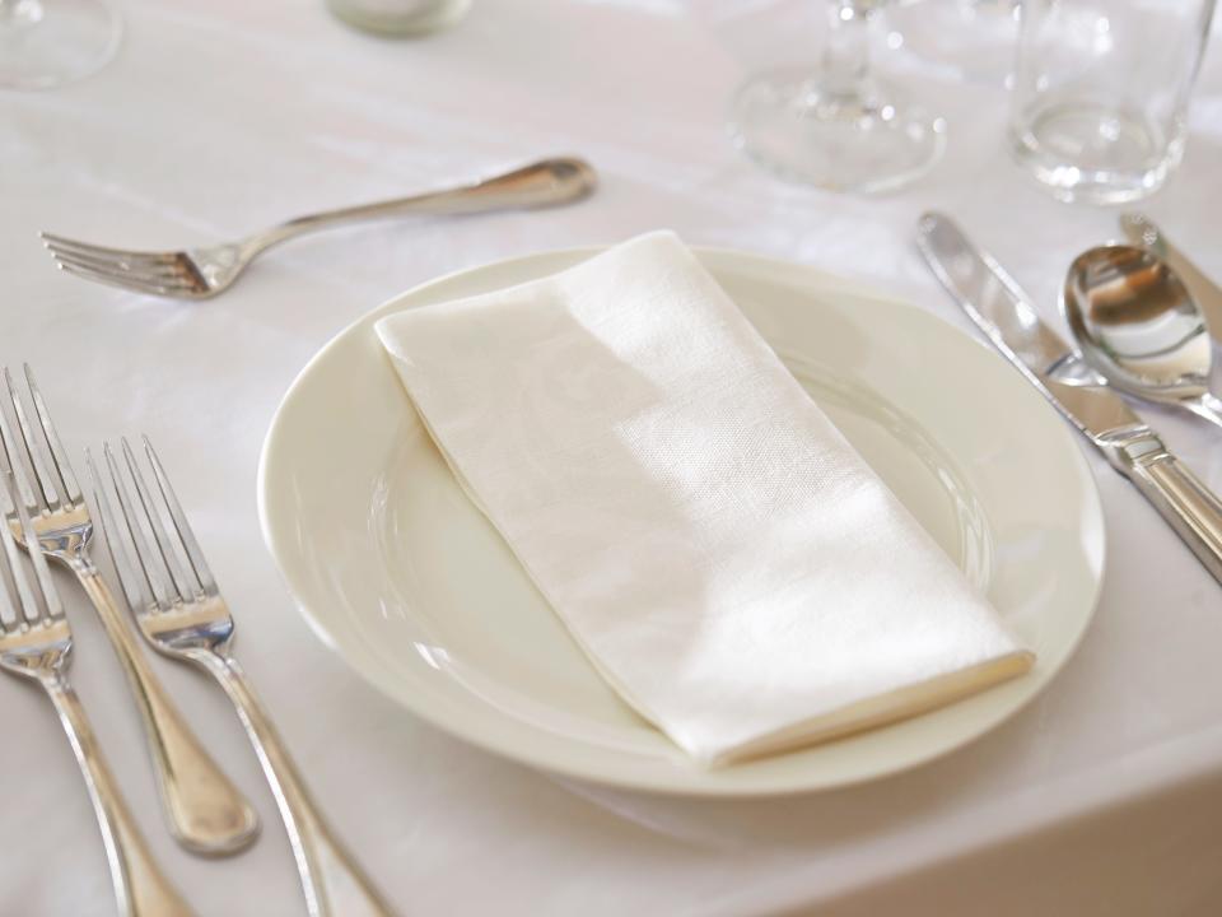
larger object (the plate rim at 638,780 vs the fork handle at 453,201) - The plate rim
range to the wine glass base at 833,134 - 34.3in
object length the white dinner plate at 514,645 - 9.8in
